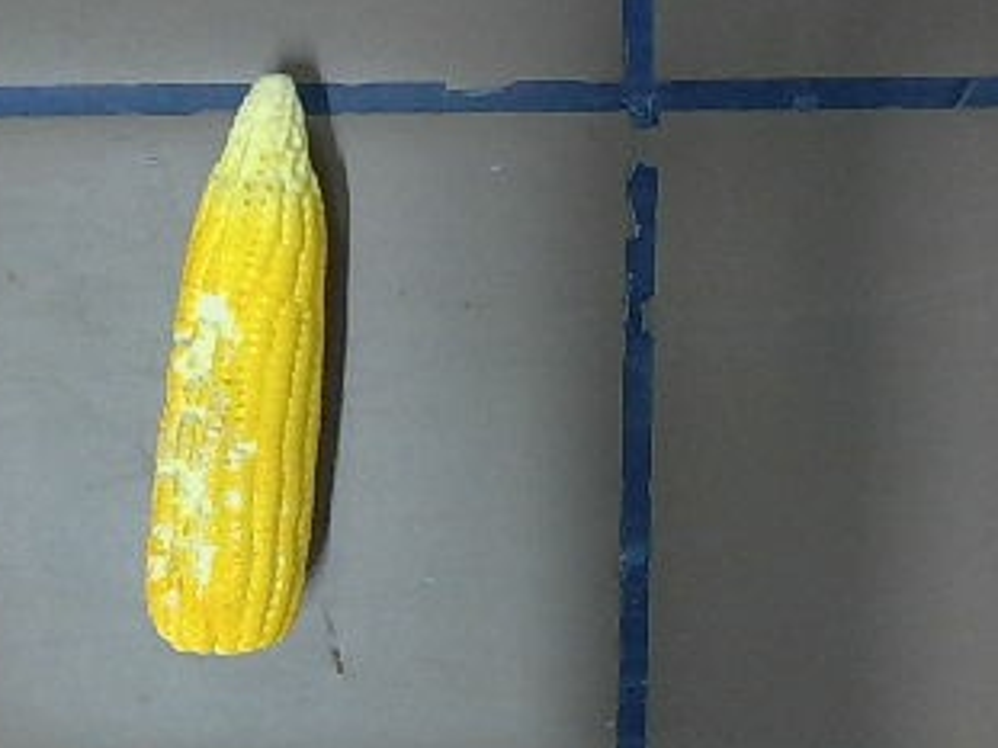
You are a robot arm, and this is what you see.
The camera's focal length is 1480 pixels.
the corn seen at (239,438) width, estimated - 4.6 centimetres
